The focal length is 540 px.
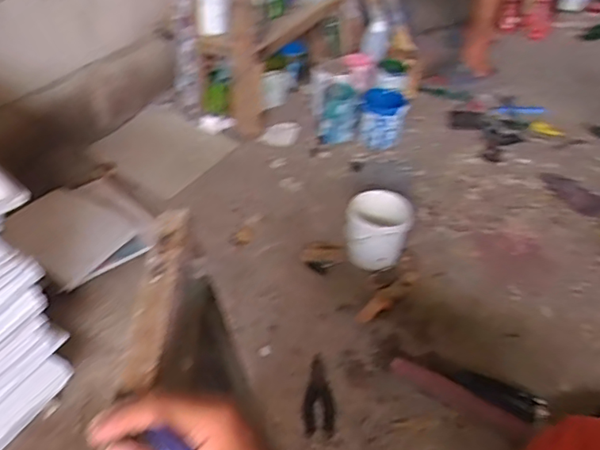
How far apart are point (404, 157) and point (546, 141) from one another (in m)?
0.41

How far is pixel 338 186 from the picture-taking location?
128.8cm

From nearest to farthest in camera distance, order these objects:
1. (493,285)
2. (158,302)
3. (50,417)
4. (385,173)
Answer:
(158,302), (50,417), (493,285), (385,173)

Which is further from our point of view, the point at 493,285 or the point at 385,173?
the point at 385,173

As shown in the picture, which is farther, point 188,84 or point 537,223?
point 188,84

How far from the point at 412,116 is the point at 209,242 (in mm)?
662

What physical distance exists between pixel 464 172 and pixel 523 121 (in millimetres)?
305

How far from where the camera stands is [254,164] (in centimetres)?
129.4

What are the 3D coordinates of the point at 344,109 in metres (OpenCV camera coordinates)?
(0.111, -0.289, 1.353)

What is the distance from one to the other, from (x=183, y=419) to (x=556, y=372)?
2.575 ft

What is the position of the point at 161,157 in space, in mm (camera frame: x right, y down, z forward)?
(-334, -163, 1281)

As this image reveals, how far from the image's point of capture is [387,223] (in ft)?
3.60

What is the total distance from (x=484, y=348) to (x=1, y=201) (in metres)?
0.80

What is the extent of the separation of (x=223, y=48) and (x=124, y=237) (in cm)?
52.6

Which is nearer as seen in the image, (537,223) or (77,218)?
(77,218)

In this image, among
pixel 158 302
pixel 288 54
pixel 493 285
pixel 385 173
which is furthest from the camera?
pixel 288 54

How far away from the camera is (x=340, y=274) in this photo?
3.528 feet

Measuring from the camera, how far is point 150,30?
4.306ft

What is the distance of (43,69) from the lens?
1178 mm

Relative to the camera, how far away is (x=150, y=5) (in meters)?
1.27

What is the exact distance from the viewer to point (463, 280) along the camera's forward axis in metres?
1.09

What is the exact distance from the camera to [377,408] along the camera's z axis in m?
0.88

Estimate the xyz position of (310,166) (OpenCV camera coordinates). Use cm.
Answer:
(2.5, -14.3, 132.2)
